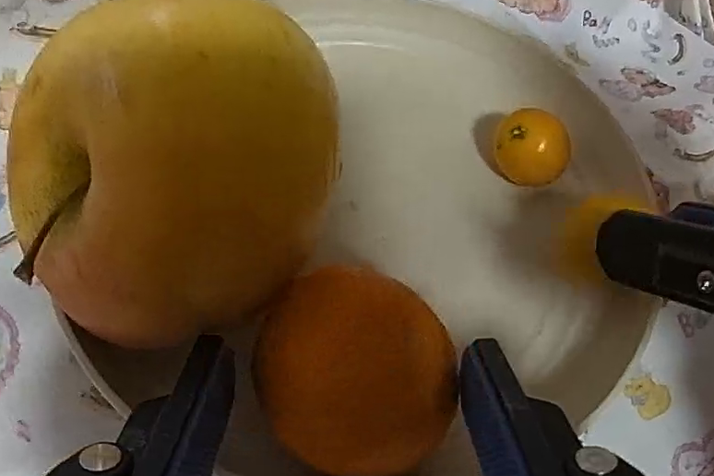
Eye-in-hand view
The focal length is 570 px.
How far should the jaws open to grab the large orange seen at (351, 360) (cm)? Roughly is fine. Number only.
5
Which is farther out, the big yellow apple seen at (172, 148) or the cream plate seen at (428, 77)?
cream plate
